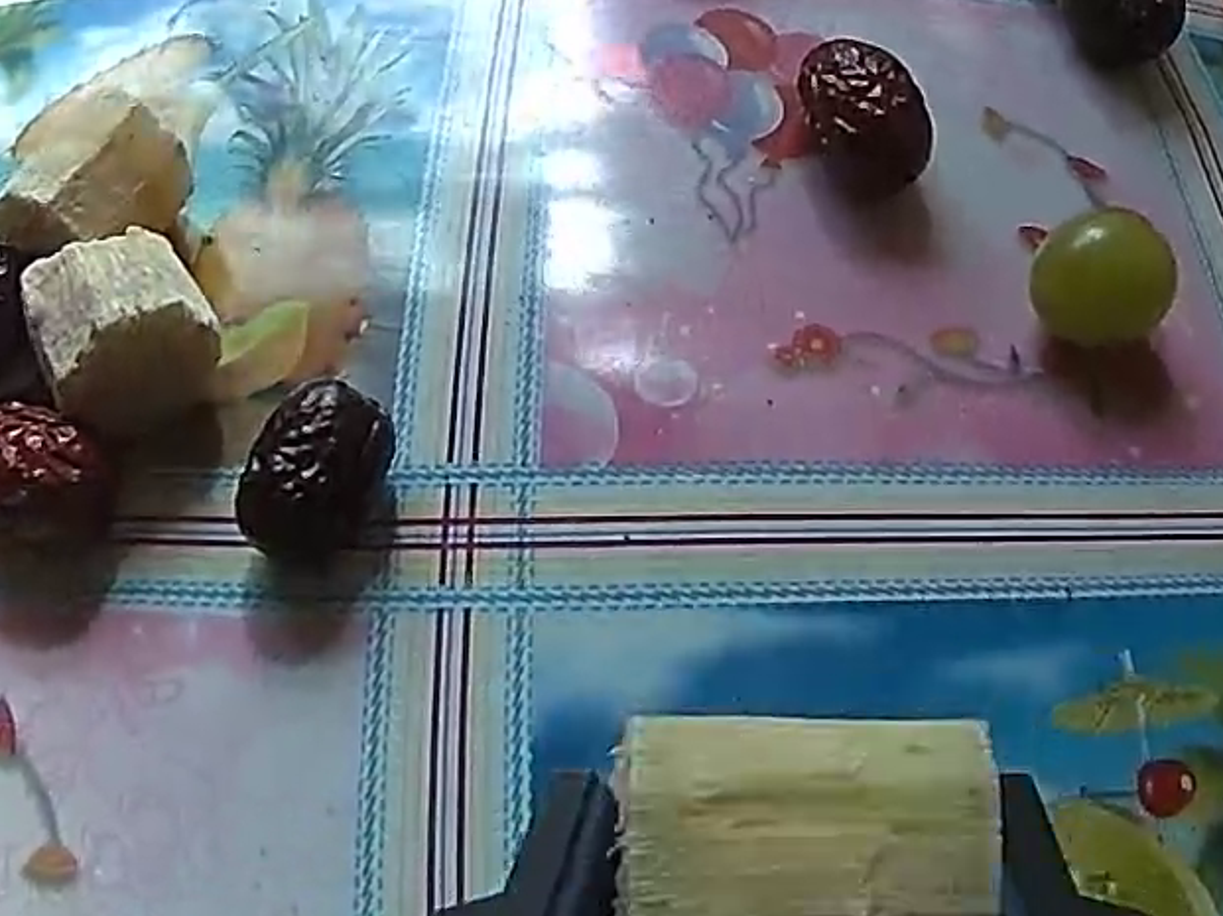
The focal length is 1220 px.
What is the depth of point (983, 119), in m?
0.235
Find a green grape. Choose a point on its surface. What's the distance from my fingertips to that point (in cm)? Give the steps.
Where the fingertips would meet: pixel (788, 809), depth ~ 13.1 cm
Green grape: pixel (1103, 276), depth ~ 19.2 cm
Ahead = object depth - fingertip depth = 19.2 - 13.1 = 6.1 cm
Right of the fingertips ~ 5.2 cm
Down from the fingertips ~ -7.0 cm
Straight-line distance = sqrt(ahead**2 + right**2 + down**2) = sqrt(6.1**2 + 5.2**2 + (-7.0)**2) = 10.6 cm
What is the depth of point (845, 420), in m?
0.190
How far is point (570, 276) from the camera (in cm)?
19.6
